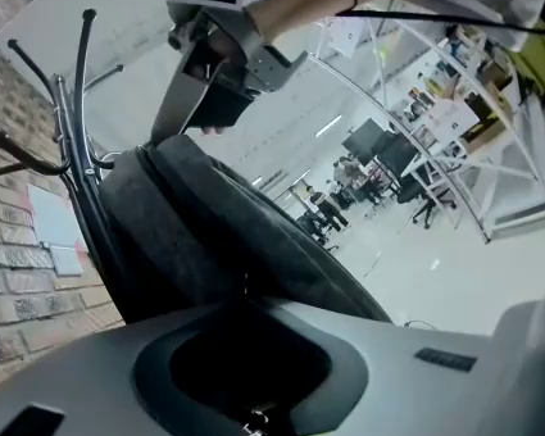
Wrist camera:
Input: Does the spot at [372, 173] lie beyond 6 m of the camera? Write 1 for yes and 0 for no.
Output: 0
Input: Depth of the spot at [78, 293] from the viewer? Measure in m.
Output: 0.333 m
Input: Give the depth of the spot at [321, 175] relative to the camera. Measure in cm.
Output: 504.6 cm
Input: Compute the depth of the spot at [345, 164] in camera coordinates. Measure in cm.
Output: 468.1 cm
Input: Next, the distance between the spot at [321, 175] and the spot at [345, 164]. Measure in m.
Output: 0.680 m
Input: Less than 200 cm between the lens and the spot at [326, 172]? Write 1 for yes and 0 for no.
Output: 0
